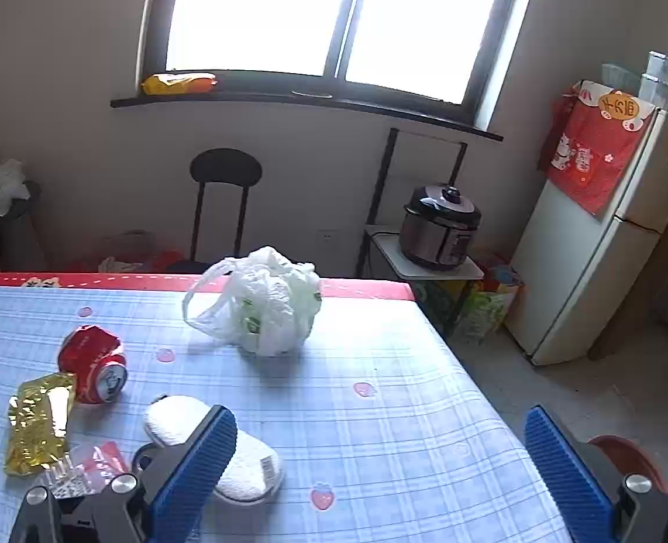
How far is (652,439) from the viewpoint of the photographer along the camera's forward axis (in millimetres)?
1172

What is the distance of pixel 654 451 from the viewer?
3.610ft

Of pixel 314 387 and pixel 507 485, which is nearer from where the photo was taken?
pixel 507 485

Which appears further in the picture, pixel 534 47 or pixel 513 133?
pixel 513 133

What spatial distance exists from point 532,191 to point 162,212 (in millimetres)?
1724

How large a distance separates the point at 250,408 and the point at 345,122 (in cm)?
113.5

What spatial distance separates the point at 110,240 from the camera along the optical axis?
1221mm

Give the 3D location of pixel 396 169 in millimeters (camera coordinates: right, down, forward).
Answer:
(250, -426, 1435)

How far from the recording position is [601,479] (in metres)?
0.06

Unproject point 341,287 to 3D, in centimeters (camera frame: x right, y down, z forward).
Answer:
(1.2, 2.7, 61.7)

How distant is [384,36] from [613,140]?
102.0cm

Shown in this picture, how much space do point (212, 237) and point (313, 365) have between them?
104.4 cm

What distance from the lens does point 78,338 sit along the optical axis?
0.37 meters

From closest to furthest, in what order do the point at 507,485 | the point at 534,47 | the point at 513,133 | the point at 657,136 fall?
the point at 507,485 < the point at 657,136 < the point at 534,47 < the point at 513,133

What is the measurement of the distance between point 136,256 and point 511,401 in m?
1.66

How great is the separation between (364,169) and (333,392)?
112.9 centimetres

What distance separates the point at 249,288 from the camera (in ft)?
1.50

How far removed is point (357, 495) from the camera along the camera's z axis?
0.32 meters

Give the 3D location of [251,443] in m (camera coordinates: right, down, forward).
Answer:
(-0.089, 0.172, 0.331)

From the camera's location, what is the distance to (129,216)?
120.8cm

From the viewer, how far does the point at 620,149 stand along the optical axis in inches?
40.95

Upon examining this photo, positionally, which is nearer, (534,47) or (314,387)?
(314,387)

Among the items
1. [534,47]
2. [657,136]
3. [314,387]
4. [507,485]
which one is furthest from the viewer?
[534,47]
